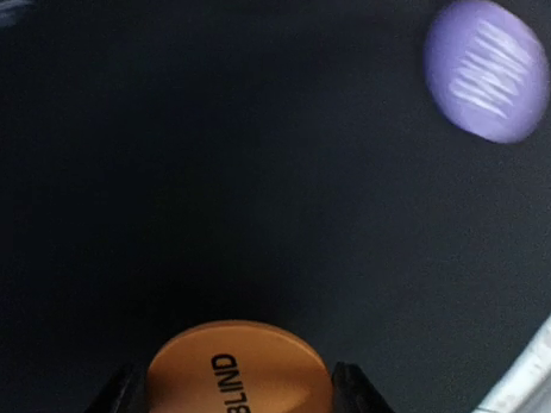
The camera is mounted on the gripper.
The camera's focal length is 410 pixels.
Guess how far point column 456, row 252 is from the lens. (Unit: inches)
I'd say 5.3 inches.

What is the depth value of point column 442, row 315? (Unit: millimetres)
139 millimetres, roughly.

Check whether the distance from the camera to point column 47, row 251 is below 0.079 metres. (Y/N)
N

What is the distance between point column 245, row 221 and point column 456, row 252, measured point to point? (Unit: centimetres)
That's roughly 7.6 centimetres.

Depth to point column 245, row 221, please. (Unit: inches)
4.6 inches.

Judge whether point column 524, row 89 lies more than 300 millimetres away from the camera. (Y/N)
N

